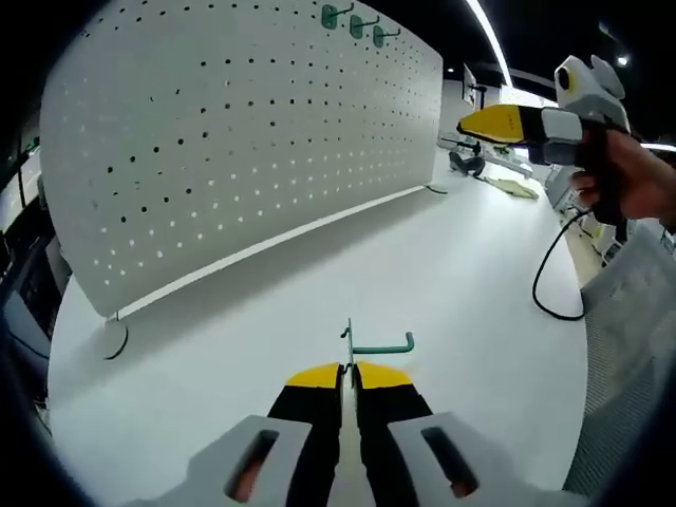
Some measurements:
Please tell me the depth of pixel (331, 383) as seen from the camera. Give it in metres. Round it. around 0.08 m
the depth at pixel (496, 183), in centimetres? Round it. around 72 cm
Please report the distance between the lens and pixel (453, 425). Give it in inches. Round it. around 2 in
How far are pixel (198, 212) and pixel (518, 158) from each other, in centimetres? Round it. around 419 cm
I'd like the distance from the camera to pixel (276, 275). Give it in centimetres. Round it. around 24 cm
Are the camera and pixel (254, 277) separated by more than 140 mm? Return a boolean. true
